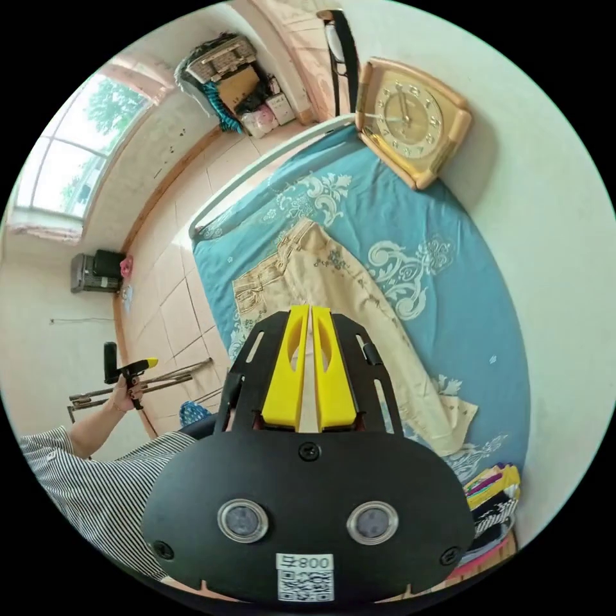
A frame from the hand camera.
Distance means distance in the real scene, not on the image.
the spot at (349, 210) / the spot at (453, 286) distance	15.3 in.
the spot at (409, 316) / the spot at (328, 248) distance	11.9 in.
the spot at (410, 239) / the spot at (425, 175) distance	8.2 in.
the spot at (383, 174) depth estimate	18.4 in.
the spot at (410, 239) distance to camera	17.8 in.
the spot at (409, 316) camera distance	18.0 in.
range to the spot at (453, 286)	16.3 in.
depth reading for the spot at (349, 210)	19.8 in.
